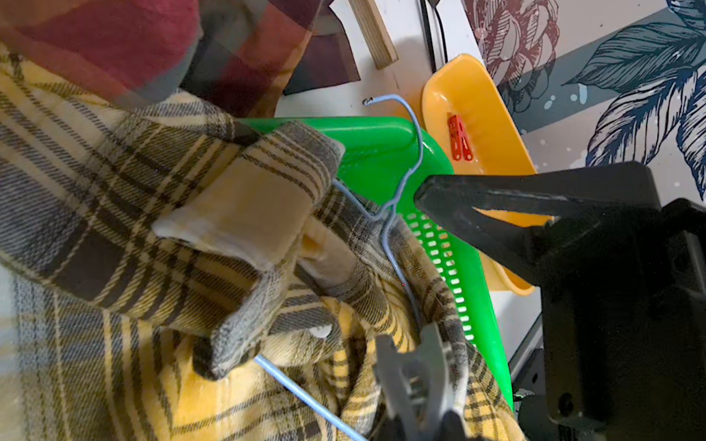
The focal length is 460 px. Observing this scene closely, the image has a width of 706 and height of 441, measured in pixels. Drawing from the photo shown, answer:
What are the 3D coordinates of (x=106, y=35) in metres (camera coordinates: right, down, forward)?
(-0.066, -0.047, 0.130)

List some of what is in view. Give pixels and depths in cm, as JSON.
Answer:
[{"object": "grey clothespin", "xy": [415, 379], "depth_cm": 11.5}]

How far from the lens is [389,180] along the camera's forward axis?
1.261 feet

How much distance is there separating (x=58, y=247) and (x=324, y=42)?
0.320 metres

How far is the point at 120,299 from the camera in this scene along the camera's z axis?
182mm

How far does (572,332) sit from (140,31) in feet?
0.559

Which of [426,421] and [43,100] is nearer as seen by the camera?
[426,421]

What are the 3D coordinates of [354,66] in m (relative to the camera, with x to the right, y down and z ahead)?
(0.003, -0.148, 0.461)

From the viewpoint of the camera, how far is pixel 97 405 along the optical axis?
0.195m

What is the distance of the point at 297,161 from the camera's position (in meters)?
0.224

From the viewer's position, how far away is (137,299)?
0.186 m

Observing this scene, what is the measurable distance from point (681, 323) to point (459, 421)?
0.279 feet

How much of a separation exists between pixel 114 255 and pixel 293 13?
221 mm

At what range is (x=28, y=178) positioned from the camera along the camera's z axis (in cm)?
16.7

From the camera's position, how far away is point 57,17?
4.66 inches

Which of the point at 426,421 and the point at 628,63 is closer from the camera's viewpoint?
the point at 426,421

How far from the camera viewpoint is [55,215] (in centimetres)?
17.1

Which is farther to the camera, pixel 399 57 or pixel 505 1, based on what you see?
pixel 505 1
